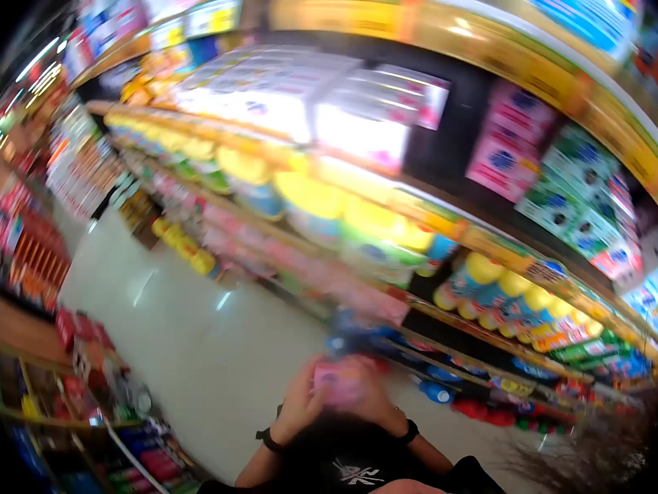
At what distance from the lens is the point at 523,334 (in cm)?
41.6

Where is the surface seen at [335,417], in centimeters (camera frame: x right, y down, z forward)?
(0.6, 27.6, 34.3)

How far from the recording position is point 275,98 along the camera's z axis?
25.4 centimetres

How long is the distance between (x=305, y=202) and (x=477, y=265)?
0.30m

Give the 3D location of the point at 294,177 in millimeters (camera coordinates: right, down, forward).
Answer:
(-57, -113, 403)

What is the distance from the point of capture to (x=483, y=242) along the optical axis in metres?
0.24

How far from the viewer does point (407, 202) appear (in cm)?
26.8

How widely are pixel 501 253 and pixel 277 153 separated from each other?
0.30m

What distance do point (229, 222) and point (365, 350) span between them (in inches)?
33.89

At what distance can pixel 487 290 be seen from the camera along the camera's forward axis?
34.8cm

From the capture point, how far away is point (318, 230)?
48.3cm

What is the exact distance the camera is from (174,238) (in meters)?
1.60

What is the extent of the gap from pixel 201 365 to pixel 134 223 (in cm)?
127.4

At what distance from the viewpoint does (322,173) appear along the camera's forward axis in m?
0.30

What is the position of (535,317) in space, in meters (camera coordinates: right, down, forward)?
(0.361, 0.125, 0.323)

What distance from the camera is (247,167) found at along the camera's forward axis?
45.1cm

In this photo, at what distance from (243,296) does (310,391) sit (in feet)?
4.89
